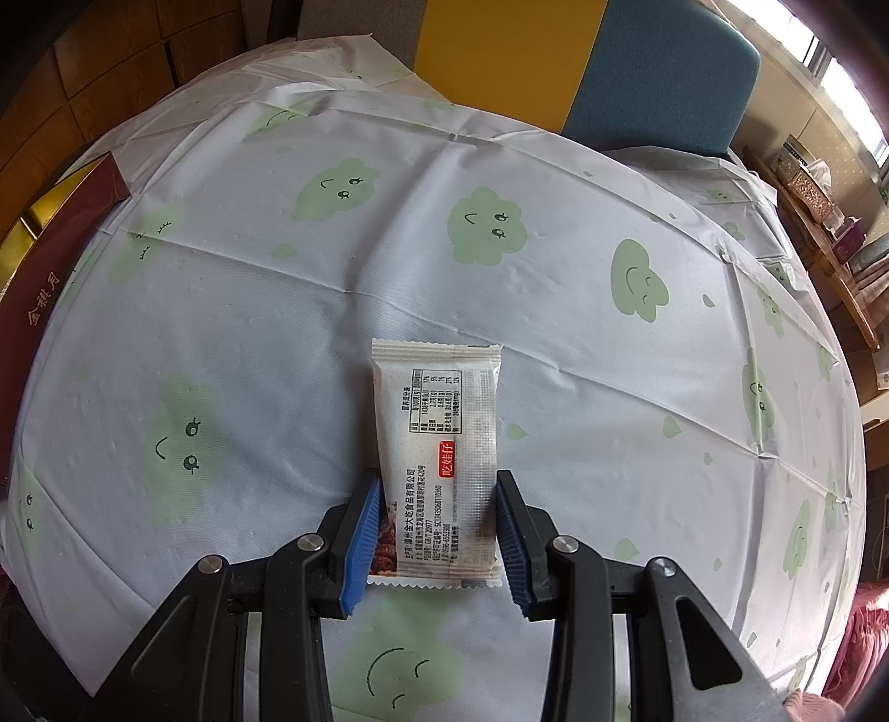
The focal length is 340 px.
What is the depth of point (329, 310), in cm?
14.2
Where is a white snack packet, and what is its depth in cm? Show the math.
Pixel: (439, 445)
Endpoints: (380, 462), (496, 464)
Size in pixels = sqrt((496 - 380)^2 + (464 - 462)^2) = 116 px
Actual size ≈ 3.9 cm
Distance = focal length * actual size / size in pixels = 340 * 3.9 / 116 = 11.4 cm
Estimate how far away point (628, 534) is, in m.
0.120
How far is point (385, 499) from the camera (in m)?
0.114
